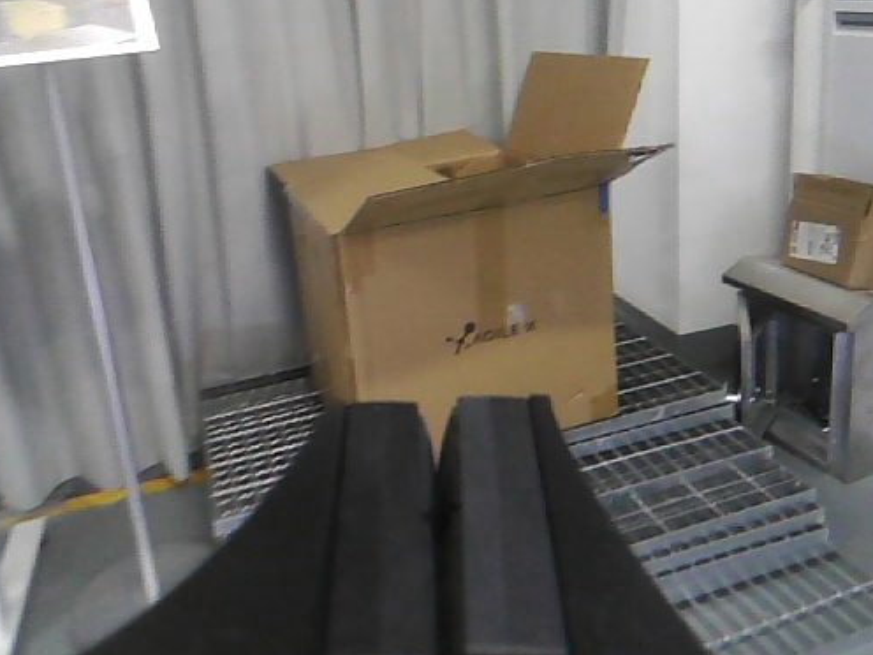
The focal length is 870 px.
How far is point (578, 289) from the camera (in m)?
1.541
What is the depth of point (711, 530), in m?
1.450
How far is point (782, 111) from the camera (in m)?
2.089
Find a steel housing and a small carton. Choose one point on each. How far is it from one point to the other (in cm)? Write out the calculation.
Steel housing: pixel (817, 365), depth ~ 175.5 cm
Small carton: pixel (847, 228), depth ~ 171.7 cm
Gap in the image plane ~ 27.9 cm
Depth gap = 175.5 - 171.7 = 3.8 cm
Total distance = sqrt(gap in the image plane**2 + depth gap**2) = sqrt(27.9**2 + 3.8**2) = 28.2 cm
